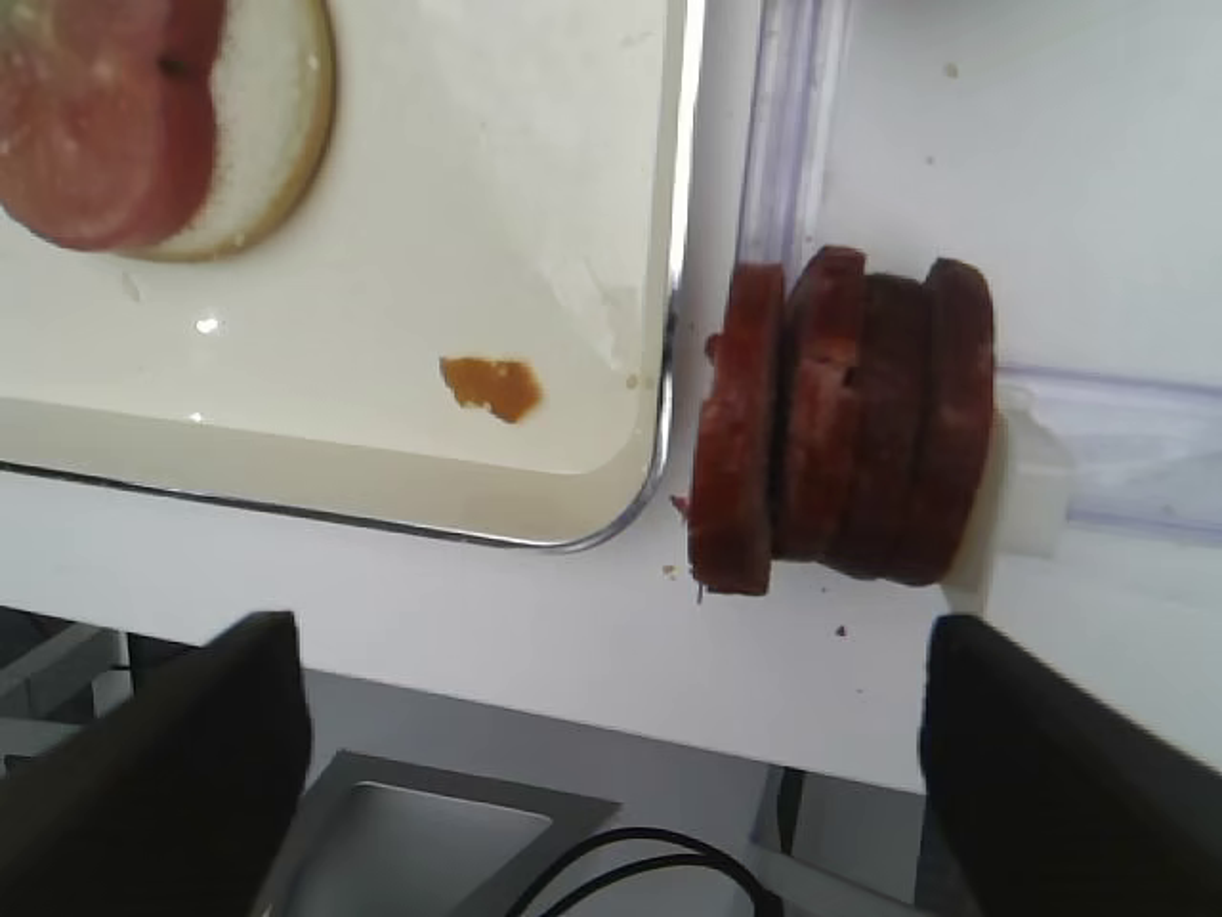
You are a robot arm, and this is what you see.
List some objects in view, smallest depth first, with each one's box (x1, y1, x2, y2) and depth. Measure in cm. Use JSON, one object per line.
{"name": "red meat slice", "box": [687, 266, 785, 596], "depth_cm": 15.0}
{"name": "red meat slice", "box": [890, 260, 995, 586], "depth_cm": 15.3}
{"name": "red meat slice", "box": [773, 246, 867, 560], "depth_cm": 15.3}
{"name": "red meat slice", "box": [825, 275, 932, 579], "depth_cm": 15.4}
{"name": "clear plastic container", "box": [739, 0, 1222, 543], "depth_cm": 20.1}
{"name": "red meat slice", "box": [0, 0, 225, 250], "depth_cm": 20.2}
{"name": "bread slice", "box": [130, 0, 336, 262], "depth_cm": 20.3}
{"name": "white tray", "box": [0, 0, 703, 548], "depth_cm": 21.2}

